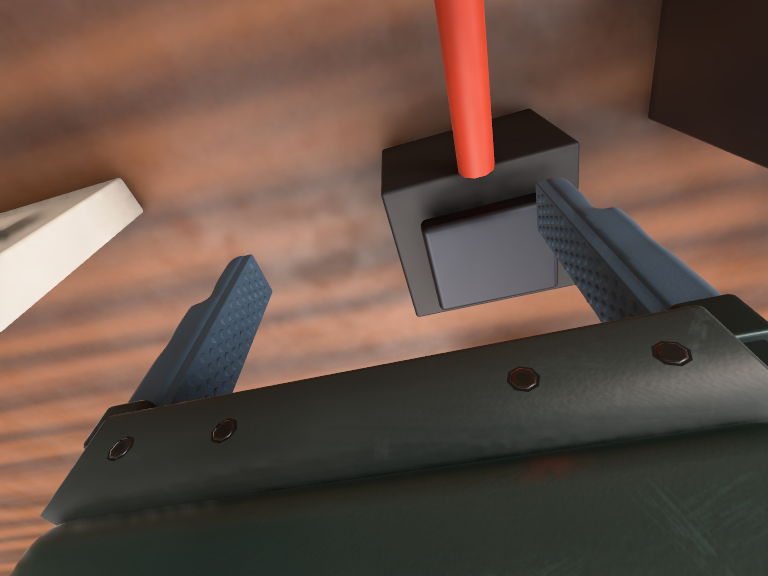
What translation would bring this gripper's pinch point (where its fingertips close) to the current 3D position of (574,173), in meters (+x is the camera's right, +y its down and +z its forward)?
(0.083, -0.033, 0.022)

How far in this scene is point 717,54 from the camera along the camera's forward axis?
16.6cm

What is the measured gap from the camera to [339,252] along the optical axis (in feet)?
0.92

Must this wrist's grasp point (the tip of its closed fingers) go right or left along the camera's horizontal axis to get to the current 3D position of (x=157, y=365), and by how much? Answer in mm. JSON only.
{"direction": "left", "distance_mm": 67}

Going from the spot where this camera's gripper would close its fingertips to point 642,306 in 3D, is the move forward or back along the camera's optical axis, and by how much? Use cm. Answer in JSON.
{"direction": "back", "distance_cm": 7.1}

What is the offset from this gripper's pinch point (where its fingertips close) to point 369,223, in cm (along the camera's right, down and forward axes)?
(-1.3, -2.6, 11.4)

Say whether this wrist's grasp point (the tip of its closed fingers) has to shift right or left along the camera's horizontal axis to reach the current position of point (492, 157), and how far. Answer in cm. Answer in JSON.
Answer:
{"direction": "right", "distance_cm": 4.3}

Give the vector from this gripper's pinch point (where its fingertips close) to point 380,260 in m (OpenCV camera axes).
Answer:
(-0.006, -0.002, 0.131)

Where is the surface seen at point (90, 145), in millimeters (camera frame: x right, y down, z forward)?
(-179, -87, 234)

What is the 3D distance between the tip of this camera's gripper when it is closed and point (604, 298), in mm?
79

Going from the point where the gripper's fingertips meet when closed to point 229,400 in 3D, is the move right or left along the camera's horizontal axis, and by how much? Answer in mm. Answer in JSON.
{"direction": "left", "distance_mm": 32}

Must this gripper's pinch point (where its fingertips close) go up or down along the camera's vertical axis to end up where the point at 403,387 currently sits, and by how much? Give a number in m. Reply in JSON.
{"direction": "down", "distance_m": 0.035}

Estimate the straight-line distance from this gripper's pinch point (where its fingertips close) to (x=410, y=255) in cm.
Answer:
4.8

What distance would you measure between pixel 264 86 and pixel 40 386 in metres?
0.37

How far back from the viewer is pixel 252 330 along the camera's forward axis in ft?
0.47

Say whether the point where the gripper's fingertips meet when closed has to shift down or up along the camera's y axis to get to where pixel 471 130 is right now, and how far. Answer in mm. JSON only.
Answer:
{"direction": "up", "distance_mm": 44}

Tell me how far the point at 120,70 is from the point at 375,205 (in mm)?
160

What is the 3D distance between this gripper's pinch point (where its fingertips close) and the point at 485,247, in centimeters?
5.0

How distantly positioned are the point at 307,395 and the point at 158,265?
0.886ft

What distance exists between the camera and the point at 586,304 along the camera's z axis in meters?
0.31
